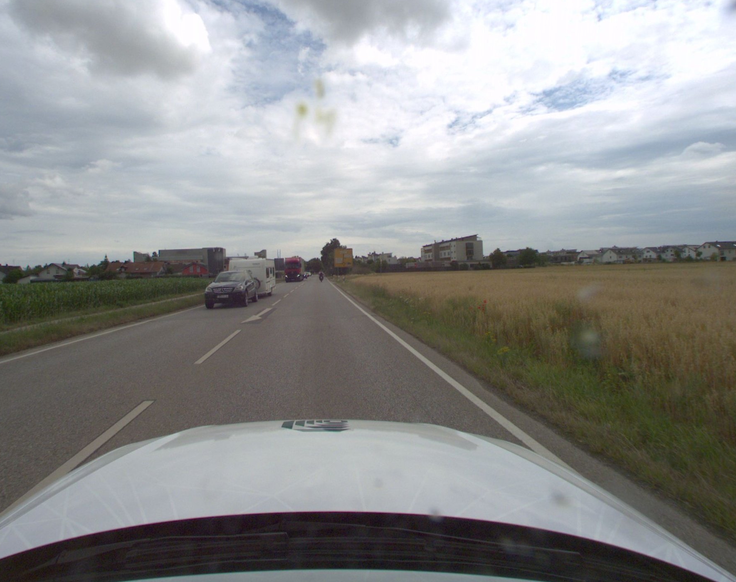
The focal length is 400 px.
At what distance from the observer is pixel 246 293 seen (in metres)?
18.3

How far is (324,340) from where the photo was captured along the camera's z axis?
8758 mm

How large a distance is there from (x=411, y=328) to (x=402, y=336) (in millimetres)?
1031

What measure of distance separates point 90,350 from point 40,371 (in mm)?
1809

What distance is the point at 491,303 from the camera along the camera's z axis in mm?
10010

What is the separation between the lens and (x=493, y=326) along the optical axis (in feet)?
27.6

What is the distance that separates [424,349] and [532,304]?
220 centimetres

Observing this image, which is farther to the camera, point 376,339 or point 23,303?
point 23,303

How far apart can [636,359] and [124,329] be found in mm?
11810

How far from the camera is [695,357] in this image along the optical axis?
193 inches

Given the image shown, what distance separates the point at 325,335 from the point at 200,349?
9.69ft

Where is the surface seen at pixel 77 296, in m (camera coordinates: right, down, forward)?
(-16.09, 0.38, 20.22)

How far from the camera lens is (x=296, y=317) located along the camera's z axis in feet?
43.6

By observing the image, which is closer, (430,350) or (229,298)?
(430,350)

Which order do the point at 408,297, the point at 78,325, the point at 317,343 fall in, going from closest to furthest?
the point at 317,343 < the point at 78,325 < the point at 408,297

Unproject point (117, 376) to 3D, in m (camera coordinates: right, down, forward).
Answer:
(-3.76, 1.27, 5.64)

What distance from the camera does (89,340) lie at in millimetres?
9037

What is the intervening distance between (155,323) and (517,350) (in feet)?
34.3

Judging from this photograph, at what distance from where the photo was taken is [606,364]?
17.9 ft

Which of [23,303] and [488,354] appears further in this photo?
[23,303]

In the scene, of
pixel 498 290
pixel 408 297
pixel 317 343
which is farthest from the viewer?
pixel 408 297

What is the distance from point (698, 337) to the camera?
17.5 feet

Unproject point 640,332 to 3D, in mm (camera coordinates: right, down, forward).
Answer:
(3303, 488, 5594)
